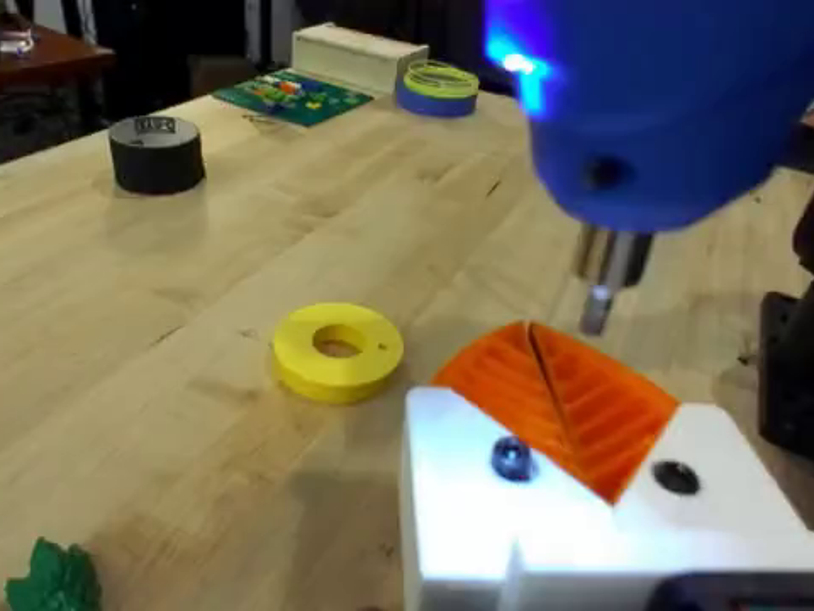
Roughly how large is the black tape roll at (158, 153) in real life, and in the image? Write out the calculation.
Actual size ~ 8.4 cm
Edge pixels: (111, 155), (202, 155)
Size in pixels = 202 - 111 = 91 px
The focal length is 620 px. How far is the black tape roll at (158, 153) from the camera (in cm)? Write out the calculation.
Depth = focal length * actual size / size in pixels = 620 * 8.4 / 91 = 57.2 cm
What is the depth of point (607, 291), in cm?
10.2
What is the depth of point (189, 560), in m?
0.30
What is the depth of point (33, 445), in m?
0.35
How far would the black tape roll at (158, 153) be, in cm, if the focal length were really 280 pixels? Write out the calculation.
Depth = focal length * actual size / size in pixels = 280 * 8.4 / 91 = 25.8 cm
